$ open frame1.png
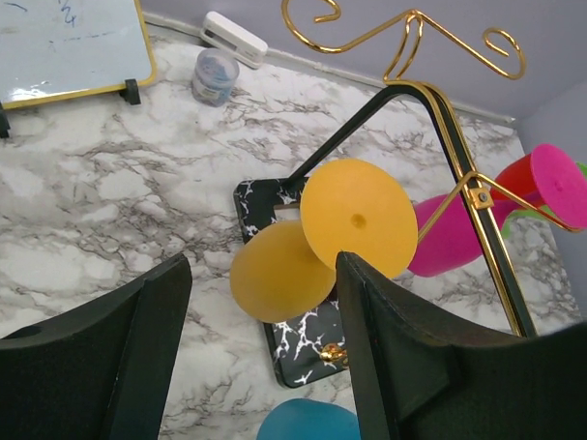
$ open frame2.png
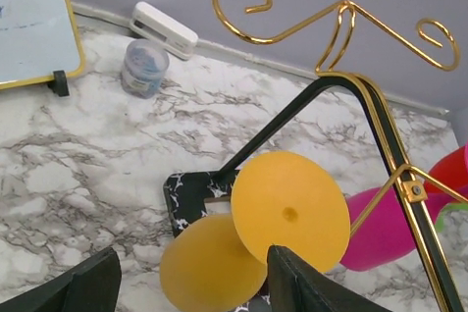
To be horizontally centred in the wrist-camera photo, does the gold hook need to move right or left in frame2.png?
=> left
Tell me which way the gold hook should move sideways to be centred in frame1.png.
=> left
